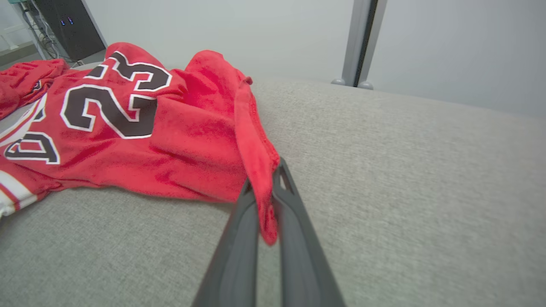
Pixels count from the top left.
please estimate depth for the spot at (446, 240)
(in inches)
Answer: 4.9
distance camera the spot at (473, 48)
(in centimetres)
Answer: 40.1
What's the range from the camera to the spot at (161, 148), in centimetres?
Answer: 16.1
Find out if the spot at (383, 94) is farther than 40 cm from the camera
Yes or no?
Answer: No
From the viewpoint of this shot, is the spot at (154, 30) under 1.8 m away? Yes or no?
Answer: Yes
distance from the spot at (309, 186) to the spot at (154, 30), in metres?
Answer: 0.826
